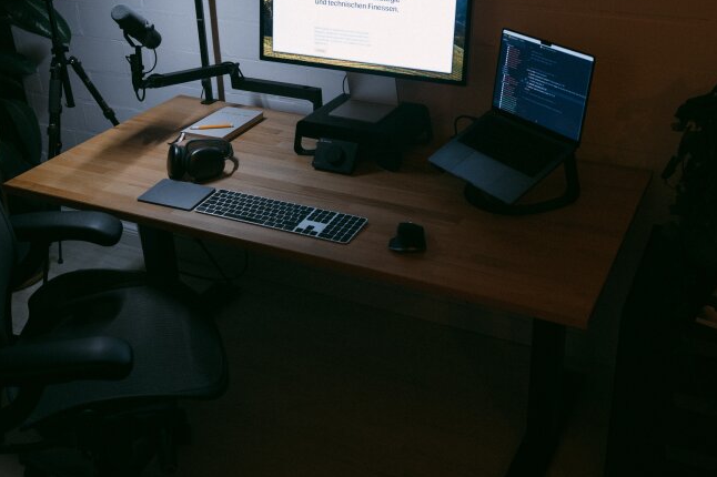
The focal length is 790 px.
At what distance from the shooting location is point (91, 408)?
5.59ft

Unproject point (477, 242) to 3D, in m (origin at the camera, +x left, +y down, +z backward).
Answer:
(-0.29, 0.01, -1.89)

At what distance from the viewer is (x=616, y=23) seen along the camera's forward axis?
2109mm

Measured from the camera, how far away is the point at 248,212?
2028 mm

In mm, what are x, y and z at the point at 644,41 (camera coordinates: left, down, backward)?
(-787, -541, -2095)

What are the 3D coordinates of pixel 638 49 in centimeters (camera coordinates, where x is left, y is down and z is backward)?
(-78, -52, -211)

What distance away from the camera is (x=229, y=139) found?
248 cm

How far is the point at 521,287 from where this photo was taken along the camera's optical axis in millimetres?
1716

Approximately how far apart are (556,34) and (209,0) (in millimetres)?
1216

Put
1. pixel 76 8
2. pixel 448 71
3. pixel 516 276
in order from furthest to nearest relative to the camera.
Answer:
1. pixel 76 8
2. pixel 448 71
3. pixel 516 276

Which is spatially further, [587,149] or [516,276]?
[587,149]

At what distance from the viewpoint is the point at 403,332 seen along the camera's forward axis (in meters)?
2.84

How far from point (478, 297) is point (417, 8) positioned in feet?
2.95

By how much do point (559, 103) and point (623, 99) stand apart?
311 mm

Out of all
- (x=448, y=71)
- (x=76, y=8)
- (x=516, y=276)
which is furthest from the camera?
(x=76, y=8)

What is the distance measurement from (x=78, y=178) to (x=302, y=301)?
3.40 ft

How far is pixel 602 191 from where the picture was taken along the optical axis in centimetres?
212

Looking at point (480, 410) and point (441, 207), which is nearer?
point (441, 207)

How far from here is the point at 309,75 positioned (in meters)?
2.65

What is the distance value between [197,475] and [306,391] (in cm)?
44

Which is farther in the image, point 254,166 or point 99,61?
point 99,61

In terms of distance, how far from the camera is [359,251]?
6.12 feet

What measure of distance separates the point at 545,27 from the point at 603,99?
0.27m
